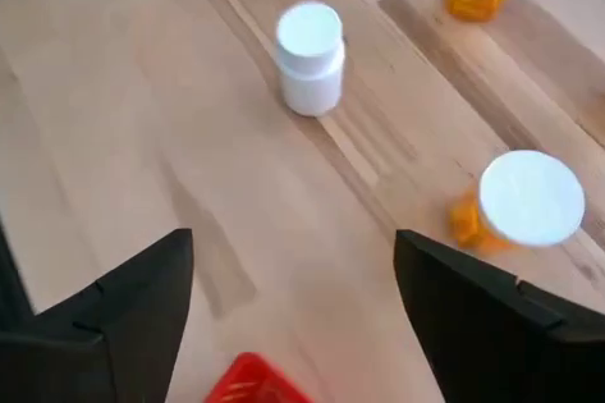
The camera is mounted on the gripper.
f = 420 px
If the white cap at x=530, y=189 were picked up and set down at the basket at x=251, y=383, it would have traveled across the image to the left.
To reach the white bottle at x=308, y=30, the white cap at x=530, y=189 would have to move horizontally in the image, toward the left.
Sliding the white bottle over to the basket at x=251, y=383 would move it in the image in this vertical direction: down.
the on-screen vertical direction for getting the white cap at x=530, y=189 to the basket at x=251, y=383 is down
